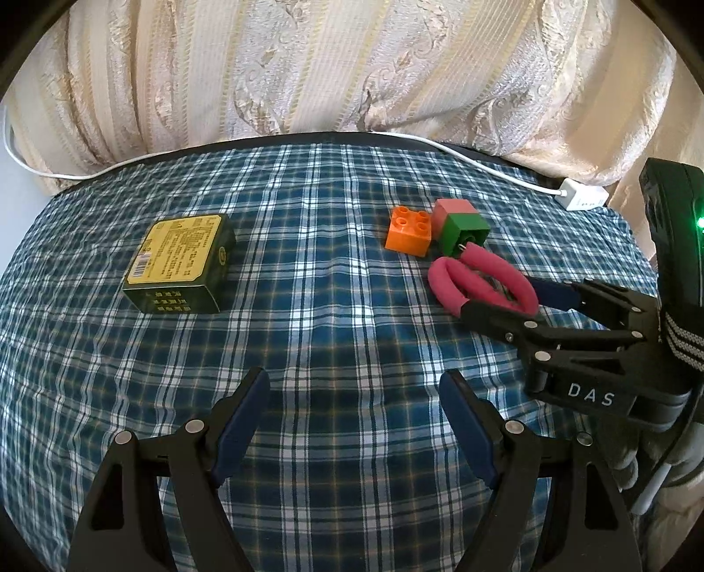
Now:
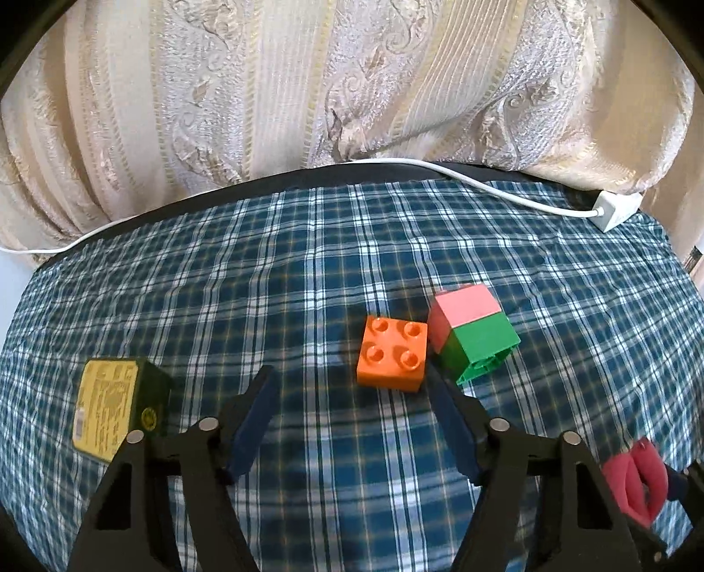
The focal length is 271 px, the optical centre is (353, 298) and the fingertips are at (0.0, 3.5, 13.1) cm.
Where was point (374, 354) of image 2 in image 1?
[400, 221]
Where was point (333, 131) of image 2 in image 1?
[364, 106]
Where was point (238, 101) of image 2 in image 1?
[296, 70]
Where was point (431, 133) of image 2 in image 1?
[436, 119]
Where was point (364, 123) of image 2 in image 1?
[387, 104]
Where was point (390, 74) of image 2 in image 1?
[412, 71]
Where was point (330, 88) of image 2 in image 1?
[369, 74]
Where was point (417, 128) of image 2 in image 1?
[427, 113]
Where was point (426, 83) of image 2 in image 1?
[438, 82]
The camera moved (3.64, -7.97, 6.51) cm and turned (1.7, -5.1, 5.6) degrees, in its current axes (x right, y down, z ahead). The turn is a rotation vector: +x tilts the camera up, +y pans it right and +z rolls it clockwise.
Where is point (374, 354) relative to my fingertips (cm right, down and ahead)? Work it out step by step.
Same point in image 1: (400, 221)
Lens distortion: small
With the camera's turn undone = (400, 221) rotated by (-1.7, 5.1, -5.6) degrees = (417, 223)
Parallax in y = 223 - 354 = -131 px
Pixels from centre = 223 - 298 = -75 px
Depth = (focal length * move down - pixels from centre * move ahead) / parallax = (271 * (-7.97) - (-75) * 6.51) / (-131) = (-2159.87 - (-488.25)) / (-131) = -1671.62 / (-131) = 12.8 cm
Right of the camera = (x - centre x) * depth / focal length = (374 - 353) * 12.8 / 271 = 1.0 cm
Down from the camera = (y - centre y) * depth / focal length = (354 - 298) * 12.8 / 271 = 2.6 cm
From the fingertips = (right, down, depth) - fingertips = (1.0, 2.6, 12.8) - (0.0, 3.5, 13.1) = (1.0, -0.9, -0.3) cm
If I closed now, would that point be between the fingertips? yes
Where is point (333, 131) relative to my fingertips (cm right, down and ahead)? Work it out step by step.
Same point in image 1: (364, 106)
Lens distortion: large, but it mostly cancels out here
With the camera's turn undone = (364, 106) rotated by (-1.7, 5.1, -5.6) degrees = (370, 116)
Parallax in x = 370 - 333 = 37 px
Pixels from centre = 370 - 353 = 17 px
Depth = (focal length * move right - pixels from centre * move ahead) / parallax = (271 * 3.64 - 17 * 6.51) / 37 = (986.44 - 110.67) / 37 = 875.77 / 37 = 23.7 cm
Right of the camera ~ -2.0 cm
Down from the camera ~ -16.9 cm
From the fingertips = (right, down, depth) - fingertips = (-2.0, -16.9, 23.7) - (0.0, 3.5, 13.1) = (-2.0, -20.4, 10.6) cm
If I closed now, would that point be between the fingertips? no
